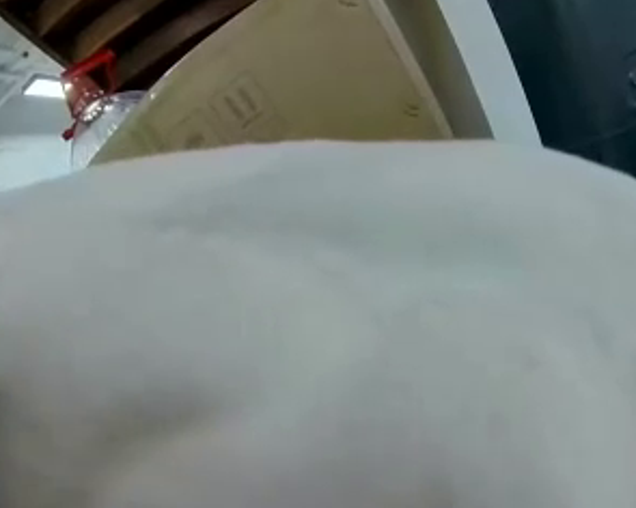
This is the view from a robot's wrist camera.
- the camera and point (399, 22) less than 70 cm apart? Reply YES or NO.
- YES.
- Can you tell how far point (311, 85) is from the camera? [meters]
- 0.289 m.
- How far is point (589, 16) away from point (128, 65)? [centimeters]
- 219.7 cm.
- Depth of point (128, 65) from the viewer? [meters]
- 1.680 m.
